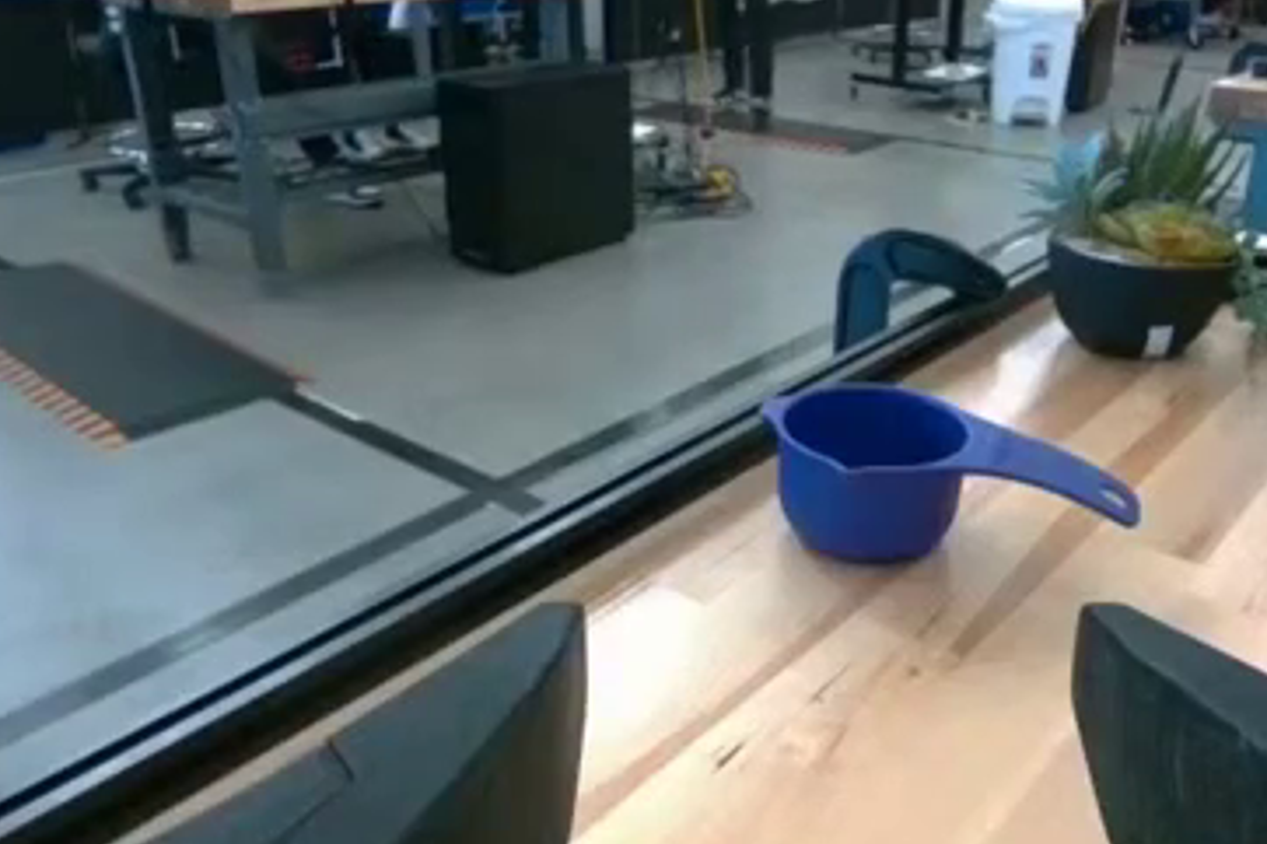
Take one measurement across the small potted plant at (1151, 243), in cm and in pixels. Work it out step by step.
True size ≈ 12.6 cm
Edge pixels: (1116, 135), (1185, 345)
Apparent size = sqrt((1185 - 1116)^2 + (345 - 135)^2) = 221 px
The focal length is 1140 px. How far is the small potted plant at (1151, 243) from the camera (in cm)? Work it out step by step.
Distance from the camera = focal length * true size / apparent size = 1140 * 12.6 / 221 = 65.0 cm
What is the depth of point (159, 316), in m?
3.273
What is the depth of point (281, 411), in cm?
271.7
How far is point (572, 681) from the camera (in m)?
0.097
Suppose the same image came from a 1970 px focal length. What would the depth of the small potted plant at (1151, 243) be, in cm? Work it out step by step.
Distance from the camera = focal length * true size / apparent size = 1970 * 12.6 / 221 = 112.3 cm
